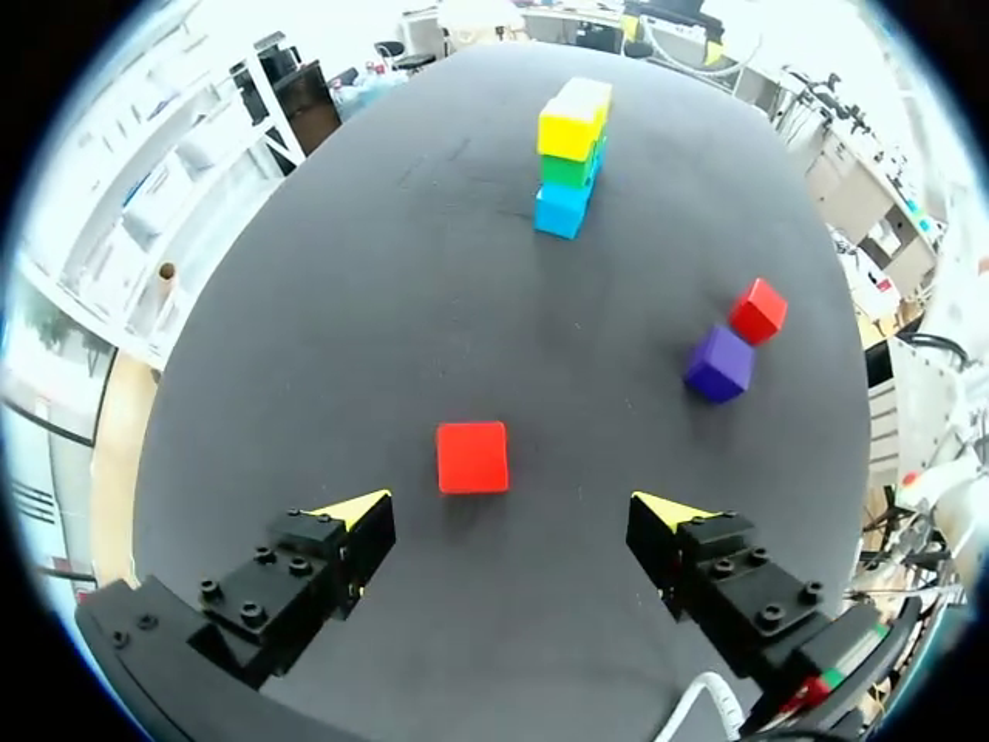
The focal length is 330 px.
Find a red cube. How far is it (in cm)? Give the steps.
Position in the image: (472, 449)
Endpoints: (470, 422), (473, 492)
Size in pixels = sqrt((473 - 470)^2 + (492 - 422)^2) = 70 px
True size: about 3.1 cm
Depth = focal length * true size / size in pixels = 330 * 3.1 / 70 = 14.6 cm
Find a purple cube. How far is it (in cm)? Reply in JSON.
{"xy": [719, 374], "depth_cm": 15.2}
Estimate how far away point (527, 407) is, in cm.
17.6
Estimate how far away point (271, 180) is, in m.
1.166
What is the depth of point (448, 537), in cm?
15.4
